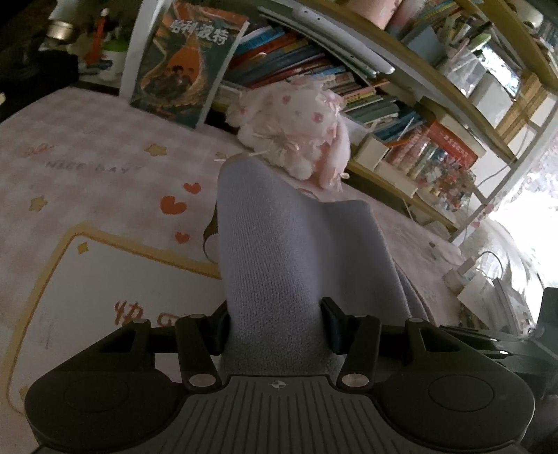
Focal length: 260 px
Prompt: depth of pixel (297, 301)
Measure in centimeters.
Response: Maybe 12.8 centimeters.

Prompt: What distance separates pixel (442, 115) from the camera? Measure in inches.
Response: 19.3 inches.

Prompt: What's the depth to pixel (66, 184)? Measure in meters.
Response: The camera is 0.232 meters from pixel (66, 184).

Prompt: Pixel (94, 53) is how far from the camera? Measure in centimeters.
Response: Approximately 35.3 centimeters.

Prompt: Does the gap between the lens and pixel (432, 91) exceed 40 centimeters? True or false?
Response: True.

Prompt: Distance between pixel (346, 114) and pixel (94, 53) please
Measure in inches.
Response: My estimate is 23.8 inches.

